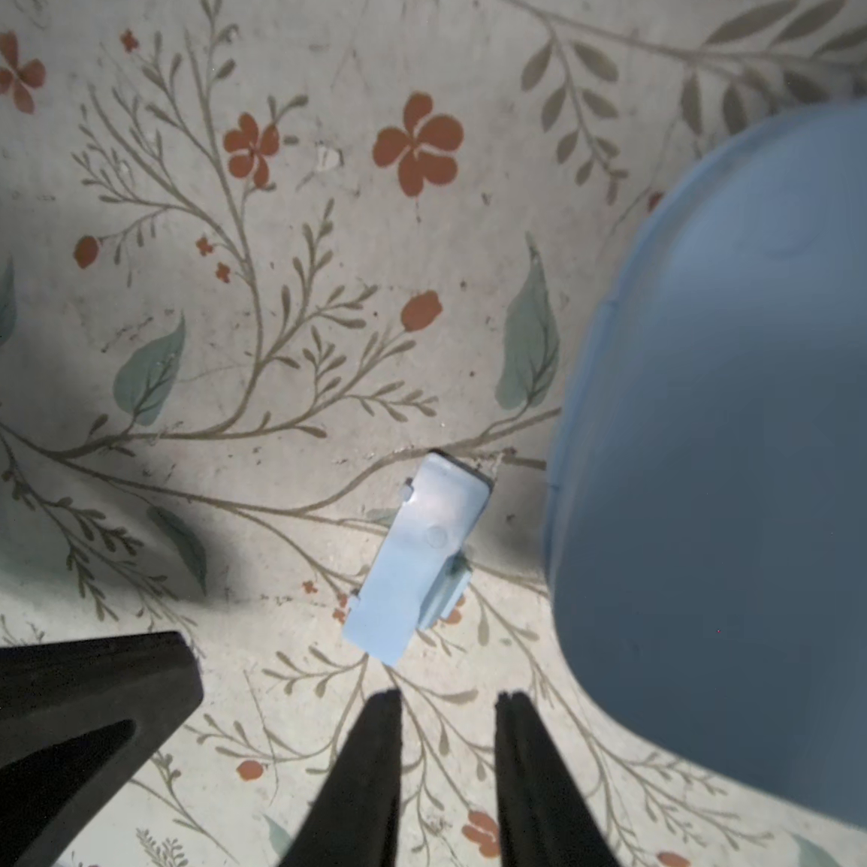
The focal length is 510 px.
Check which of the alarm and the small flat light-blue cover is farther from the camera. small flat light-blue cover
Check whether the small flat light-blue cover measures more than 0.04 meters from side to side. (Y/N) N
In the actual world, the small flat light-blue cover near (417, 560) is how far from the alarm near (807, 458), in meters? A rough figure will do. 0.09
